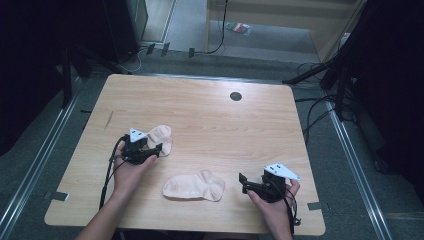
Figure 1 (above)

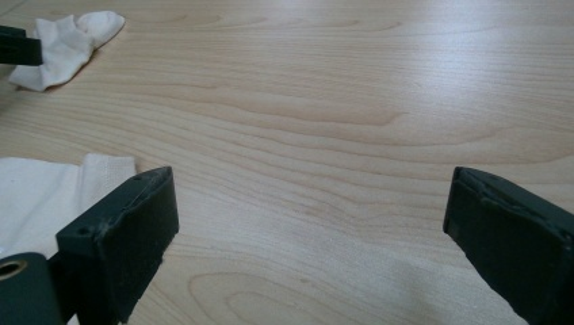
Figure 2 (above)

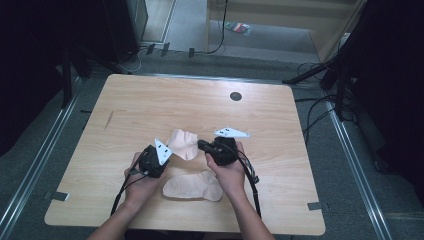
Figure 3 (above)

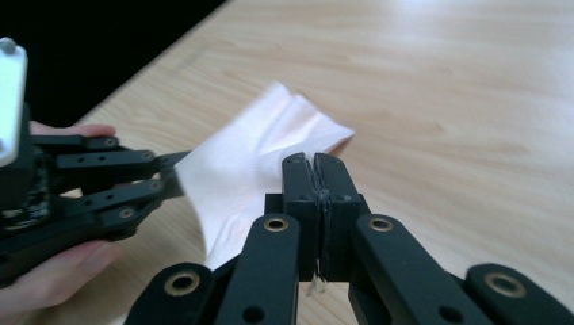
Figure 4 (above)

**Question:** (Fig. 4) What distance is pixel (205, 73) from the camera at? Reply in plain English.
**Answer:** The estimated depth of pixel (205, 73) from the camera is 0.379 meters.

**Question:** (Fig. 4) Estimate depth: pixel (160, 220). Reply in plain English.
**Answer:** Measured from the camera, pixel (160, 220) is 0.246 meters away.

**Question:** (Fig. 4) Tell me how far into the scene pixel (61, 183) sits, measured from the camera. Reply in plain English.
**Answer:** Relative to the camera, pixel (61, 183) sits at a depth of 0.154 meters.

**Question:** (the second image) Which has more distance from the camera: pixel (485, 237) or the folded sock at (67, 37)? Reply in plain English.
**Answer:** Between the folded sock at (67, 37) and pixel (485, 237), the one lying at greater depth is the folded sock at (67, 37).

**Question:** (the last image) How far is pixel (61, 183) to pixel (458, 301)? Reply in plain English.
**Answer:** The straight-line distance between pixel (61, 183) and pixel (458, 301) is 0.182 meters.

